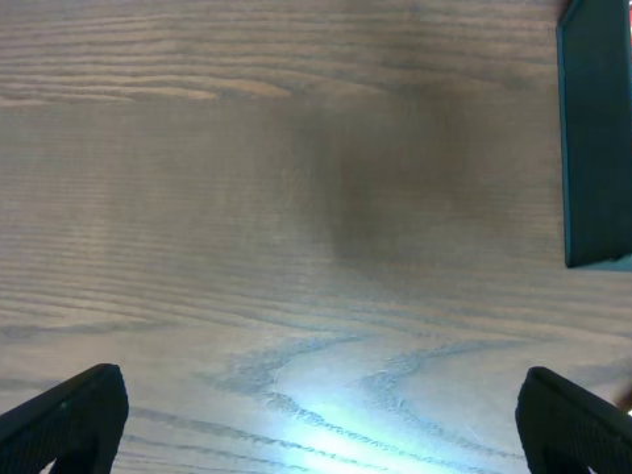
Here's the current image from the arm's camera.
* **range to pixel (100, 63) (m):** 0.36
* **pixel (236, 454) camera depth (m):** 0.30
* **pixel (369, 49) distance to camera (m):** 0.33
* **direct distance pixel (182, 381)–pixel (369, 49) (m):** 0.29
